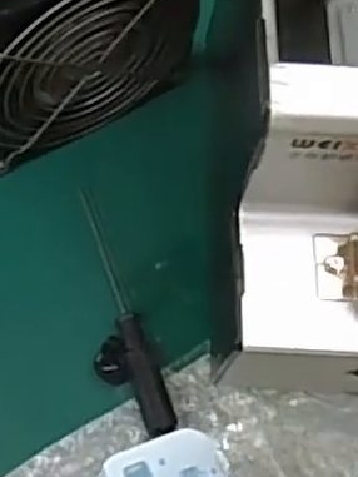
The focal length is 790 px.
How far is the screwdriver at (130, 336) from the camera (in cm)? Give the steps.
Opposite edges: (79, 193), (176, 429)
Actual size parallel to the image plane ≈ 11.5 cm
Size in pixels = √((176 - 79)² + (429 - 193)²) = 255 px
Depth = focal length · actual size / size in pixels = 790 · 11.5 / 255 = 35.6 cm
